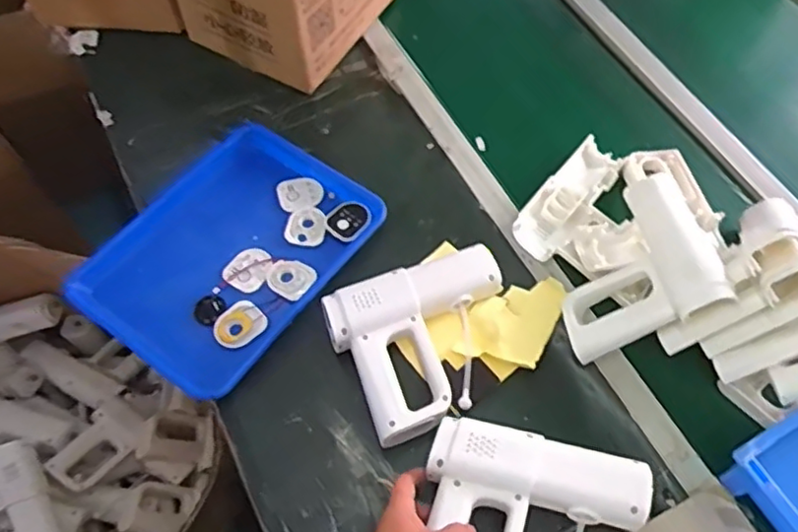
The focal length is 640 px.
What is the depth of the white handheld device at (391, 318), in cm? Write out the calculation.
Endpoints: (333, 349), (503, 287)
True size ≈ 20.6 cm
Size in pixels = sqrt((503 - 333)^2 + (349 - 287)^2) = 181 px
Depth = focal length * true size / size in pixels = 640 * 20.6 / 181 = 72.8 cm
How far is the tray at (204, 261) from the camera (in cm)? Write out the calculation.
Endpoints: (311, 154), (131, 350)
True size ≈ 33.5 cm
Size in pixels = sqrt((311 - 131)^2 + (350 - 154)^2) = 266 px
Depth = focal length * true size / size in pixels = 640 * 33.5 / 266 = 80.6 cm
